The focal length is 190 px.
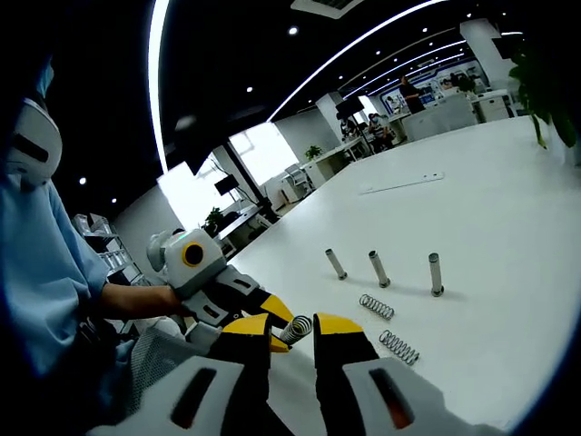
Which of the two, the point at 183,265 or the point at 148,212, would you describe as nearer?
the point at 183,265

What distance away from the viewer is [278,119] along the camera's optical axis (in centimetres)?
528.1

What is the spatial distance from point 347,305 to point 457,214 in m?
0.250

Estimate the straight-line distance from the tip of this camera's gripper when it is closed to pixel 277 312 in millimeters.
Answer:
47

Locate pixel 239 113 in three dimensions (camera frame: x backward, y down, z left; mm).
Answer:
(-3956, -2699, 1334)

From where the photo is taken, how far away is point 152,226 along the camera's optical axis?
3.612 m

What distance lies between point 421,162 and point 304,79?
4.263 meters

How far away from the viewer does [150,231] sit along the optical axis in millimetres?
3576

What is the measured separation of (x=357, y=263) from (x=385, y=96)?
719.6 centimetres

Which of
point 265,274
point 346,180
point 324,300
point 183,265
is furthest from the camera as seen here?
point 346,180

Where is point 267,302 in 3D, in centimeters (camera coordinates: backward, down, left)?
(-17.5, 7.5, 2.6)

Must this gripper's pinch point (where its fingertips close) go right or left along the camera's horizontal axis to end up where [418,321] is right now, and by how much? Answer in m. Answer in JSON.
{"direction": "right", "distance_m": 0.133}

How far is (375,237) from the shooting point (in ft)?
1.170

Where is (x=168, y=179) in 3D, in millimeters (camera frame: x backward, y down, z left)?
(-3832, -1109, 3050)

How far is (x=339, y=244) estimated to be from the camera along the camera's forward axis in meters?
0.416

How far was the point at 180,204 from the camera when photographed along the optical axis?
156.26 inches

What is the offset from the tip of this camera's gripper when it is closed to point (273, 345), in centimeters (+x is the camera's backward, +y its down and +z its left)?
(-0.9, 3.7, 2.1)

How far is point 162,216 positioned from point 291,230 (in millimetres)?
4359

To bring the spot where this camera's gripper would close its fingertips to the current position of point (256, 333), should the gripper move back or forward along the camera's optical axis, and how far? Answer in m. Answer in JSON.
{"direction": "back", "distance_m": 0.046}

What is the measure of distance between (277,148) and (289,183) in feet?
4.313

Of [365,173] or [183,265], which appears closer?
[183,265]

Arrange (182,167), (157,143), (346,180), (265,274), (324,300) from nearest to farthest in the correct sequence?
(324,300) → (265,274) → (346,180) → (157,143) → (182,167)

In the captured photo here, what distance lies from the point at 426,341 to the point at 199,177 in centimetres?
493.5

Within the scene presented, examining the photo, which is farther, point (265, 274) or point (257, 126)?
point (257, 126)

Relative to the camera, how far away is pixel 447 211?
273 mm

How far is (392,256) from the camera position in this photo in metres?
0.279

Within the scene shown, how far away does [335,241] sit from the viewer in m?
0.441
